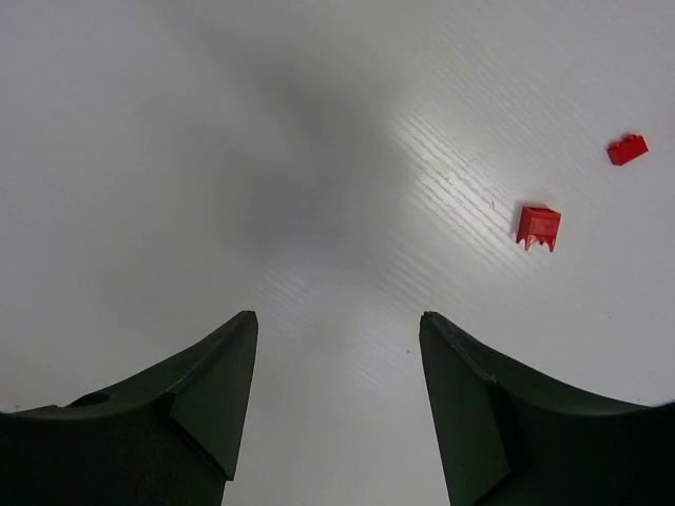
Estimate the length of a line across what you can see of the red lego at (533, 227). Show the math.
Actual span ~ 1.9 cm
Edge pixels: (520, 225), (556, 232)
Span in pixels = sqrt((556 - 520)**2 + (232 - 225)**2) = 37 px
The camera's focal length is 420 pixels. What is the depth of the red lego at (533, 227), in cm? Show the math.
Depth = focal length * actual span / span in pixels = 420 * 1.9 / 37 = 21.6 cm
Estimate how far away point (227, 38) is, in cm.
22.1
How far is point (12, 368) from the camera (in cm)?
29.2
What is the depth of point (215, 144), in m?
0.238
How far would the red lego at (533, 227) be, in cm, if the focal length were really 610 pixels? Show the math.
Depth = focal length * actual span / span in pixels = 610 * 1.9 / 37 = 31.3 cm
